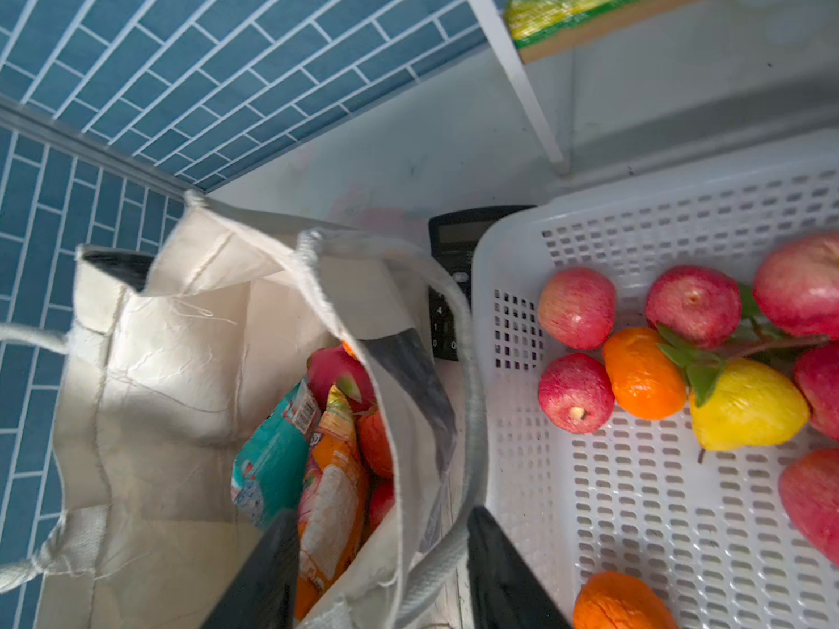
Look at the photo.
<question>quick depth q: does the orange seen at (648, 381) need to go farther from the cam or closer to the cam to get to the black calculator?</question>
<answer>Farther</answer>
<question>The teal packet doesn't move. Which way, right or left, does the orange seen at (648, 381) need to travel in the image to reach it?</question>
<answer>Left</answer>
<question>To head to the orange seen at (648, 381), should the white basket seen at (610, 499) move down or up in the image?</question>
<answer>Up</answer>
<question>Please state how far the black calculator seen at (459, 228) has to travel left/right, up/down and forward/back, in directions relative to the camera, to get to the white basket seen at (610, 499).</question>
<answer>Right 105 mm, down 225 mm and back 88 mm</answer>
<question>In image coordinates, is the end effector's position right of the grocery bag seen at (202, 323)?</question>
<answer>Yes</answer>
